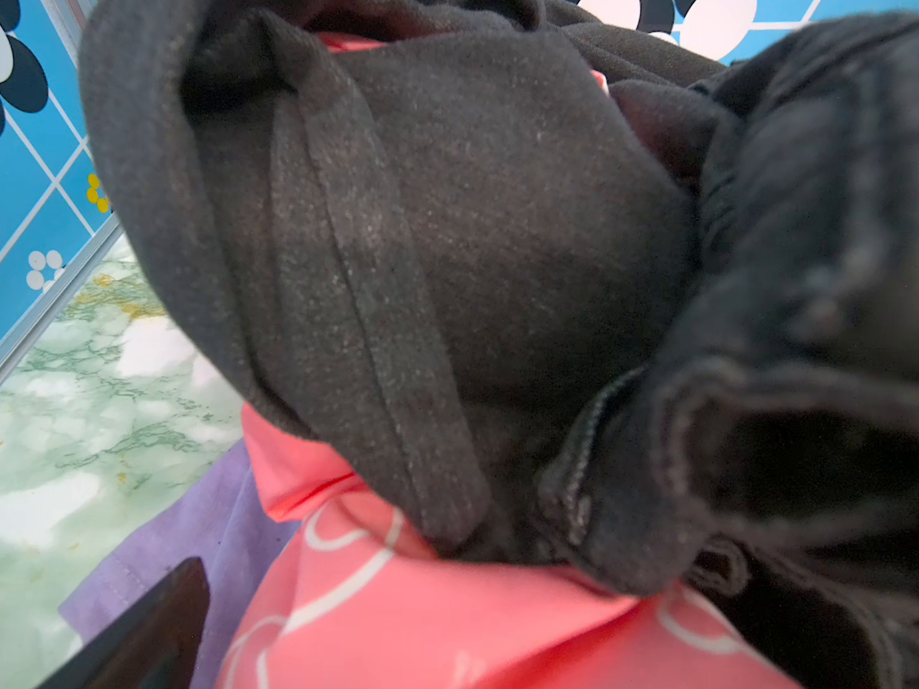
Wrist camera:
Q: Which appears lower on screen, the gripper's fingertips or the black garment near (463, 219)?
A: the gripper's fingertips
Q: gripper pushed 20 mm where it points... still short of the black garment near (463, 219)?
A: no
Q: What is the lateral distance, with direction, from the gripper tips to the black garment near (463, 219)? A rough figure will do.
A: right: 0.01 m
